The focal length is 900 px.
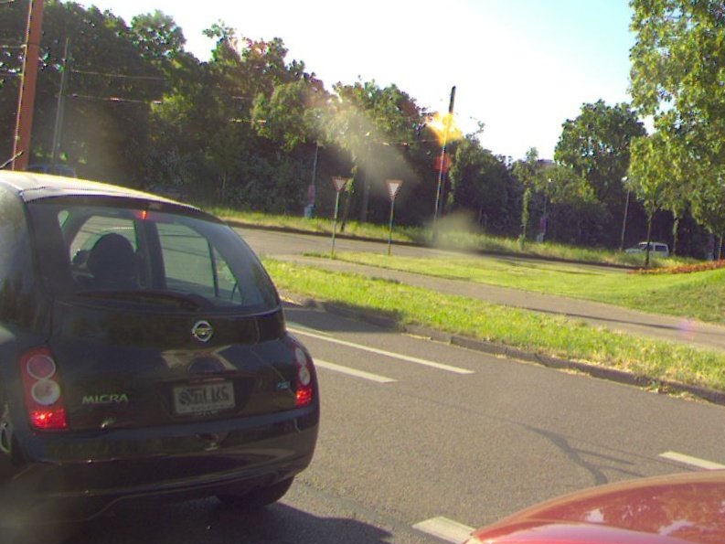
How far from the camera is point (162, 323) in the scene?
402cm

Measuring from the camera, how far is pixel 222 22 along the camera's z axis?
3131 inches

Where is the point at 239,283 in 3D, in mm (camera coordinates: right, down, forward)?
(-562, 51, 4593)

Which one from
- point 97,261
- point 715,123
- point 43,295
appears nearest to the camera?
point 43,295

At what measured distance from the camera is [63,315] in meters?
3.90

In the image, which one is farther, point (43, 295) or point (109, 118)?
point (109, 118)

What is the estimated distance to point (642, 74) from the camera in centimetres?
2094

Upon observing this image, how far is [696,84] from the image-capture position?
18940mm

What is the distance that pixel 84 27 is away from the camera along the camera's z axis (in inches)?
2724

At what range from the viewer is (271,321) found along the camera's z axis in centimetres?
455

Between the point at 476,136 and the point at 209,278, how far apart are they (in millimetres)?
60612

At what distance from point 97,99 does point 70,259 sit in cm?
6711

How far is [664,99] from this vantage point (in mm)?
24830

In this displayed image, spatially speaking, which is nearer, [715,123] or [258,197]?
[715,123]

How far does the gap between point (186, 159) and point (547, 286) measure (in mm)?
52584

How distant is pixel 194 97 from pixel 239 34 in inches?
286

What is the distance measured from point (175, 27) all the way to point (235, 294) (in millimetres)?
77554

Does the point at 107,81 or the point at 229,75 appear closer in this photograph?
the point at 107,81

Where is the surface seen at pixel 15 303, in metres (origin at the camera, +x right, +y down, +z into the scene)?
(-1.30, 0.11, 3.87)

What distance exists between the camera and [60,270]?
3889mm

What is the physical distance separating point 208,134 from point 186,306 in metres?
75.9

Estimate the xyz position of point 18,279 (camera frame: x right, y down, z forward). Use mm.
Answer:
(-1298, 22, 3899)

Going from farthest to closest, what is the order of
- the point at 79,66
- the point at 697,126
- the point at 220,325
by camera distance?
1. the point at 79,66
2. the point at 697,126
3. the point at 220,325
